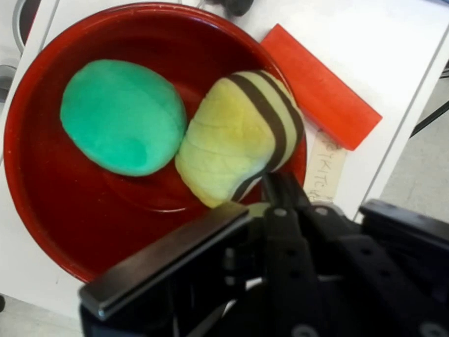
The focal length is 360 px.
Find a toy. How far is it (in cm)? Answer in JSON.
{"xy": [244, 136], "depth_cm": 16.0}
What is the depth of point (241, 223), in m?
0.119
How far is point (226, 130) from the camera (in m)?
0.163
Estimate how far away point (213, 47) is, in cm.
20.1
